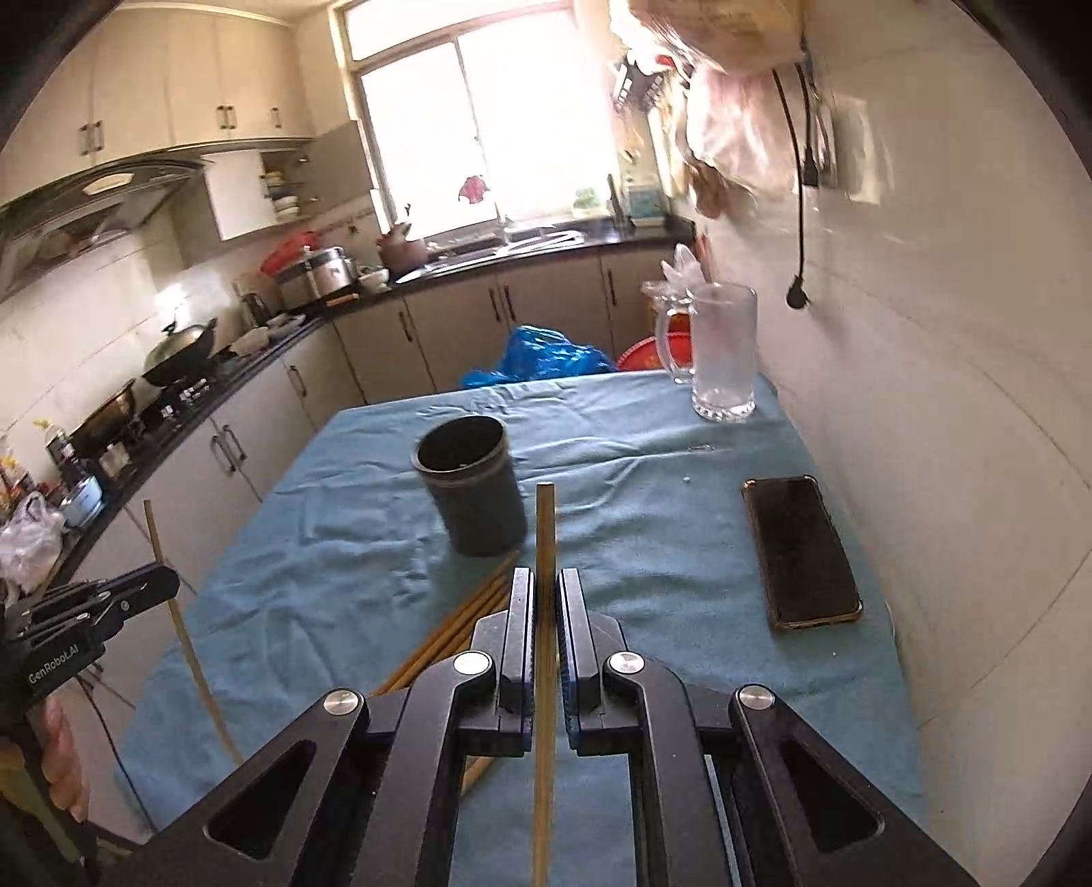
The estimated width of the holder is 2.8 inches.
The longest visible dimension of the holder is 4.9 inches.
In this image, the depth of the holder is roughly 12.8 inches.
